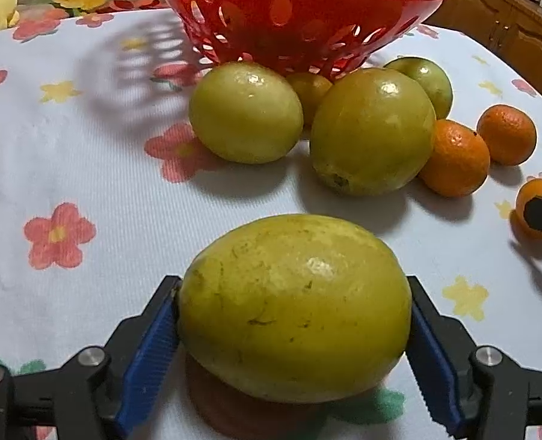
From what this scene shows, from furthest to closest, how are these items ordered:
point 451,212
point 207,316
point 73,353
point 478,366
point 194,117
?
point 451,212, point 194,117, point 73,353, point 207,316, point 478,366

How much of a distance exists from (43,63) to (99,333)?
0.220 m

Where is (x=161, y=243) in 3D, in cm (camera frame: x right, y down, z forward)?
(-4.6, 1.0, 15.2)

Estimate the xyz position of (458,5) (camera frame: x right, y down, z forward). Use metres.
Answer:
(0.883, -1.004, 1.366)

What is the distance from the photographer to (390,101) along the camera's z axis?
0.490 ft

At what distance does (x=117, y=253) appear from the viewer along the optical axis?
14.5 cm

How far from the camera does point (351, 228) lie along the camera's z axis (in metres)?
0.104

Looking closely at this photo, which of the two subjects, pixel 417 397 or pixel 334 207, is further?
pixel 334 207

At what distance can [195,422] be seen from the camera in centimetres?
11.0

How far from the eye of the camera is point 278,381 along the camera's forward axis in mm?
91

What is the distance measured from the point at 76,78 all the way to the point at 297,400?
23.9 cm

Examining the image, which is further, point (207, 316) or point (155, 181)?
point (155, 181)

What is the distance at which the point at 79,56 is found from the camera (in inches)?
9.29

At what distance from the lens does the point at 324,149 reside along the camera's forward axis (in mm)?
163

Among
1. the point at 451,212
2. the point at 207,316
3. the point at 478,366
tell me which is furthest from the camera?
the point at 451,212

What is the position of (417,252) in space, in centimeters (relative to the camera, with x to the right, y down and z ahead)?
(7.0, 1.7, 17.0)

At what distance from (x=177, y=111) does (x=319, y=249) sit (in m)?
0.151

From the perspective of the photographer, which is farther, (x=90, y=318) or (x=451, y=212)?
(x=451, y=212)

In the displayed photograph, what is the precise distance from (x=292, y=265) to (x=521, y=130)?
209 millimetres

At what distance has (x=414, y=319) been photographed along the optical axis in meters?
0.097

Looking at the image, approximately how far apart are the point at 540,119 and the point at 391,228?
0.272 meters

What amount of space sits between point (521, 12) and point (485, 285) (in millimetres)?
1535

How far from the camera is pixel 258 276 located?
3.62 inches
